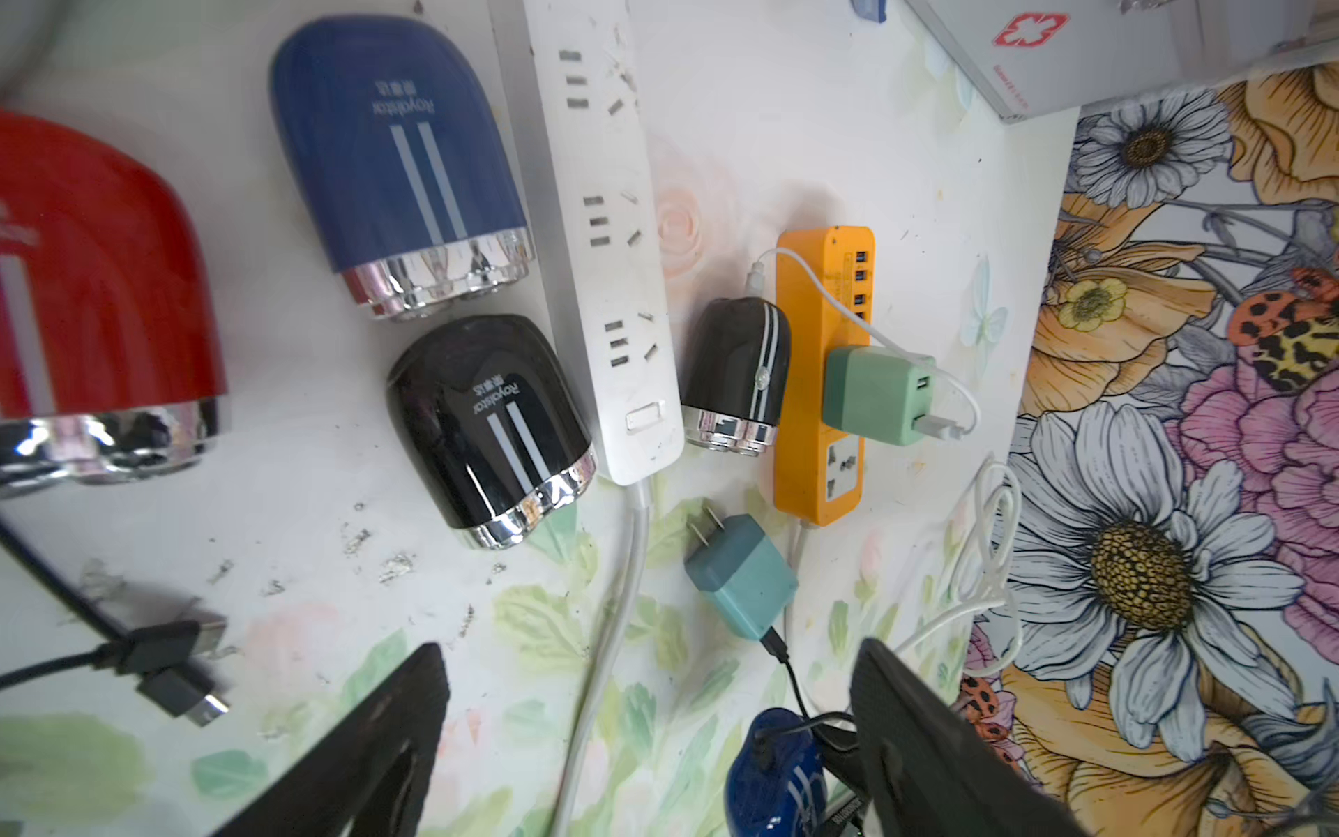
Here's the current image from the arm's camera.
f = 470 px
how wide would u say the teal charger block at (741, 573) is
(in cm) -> Around 4.6 centimeters.
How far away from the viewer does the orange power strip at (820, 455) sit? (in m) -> Around 0.263 meters.
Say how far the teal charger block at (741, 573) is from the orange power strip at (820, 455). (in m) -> Around 0.076 meters.
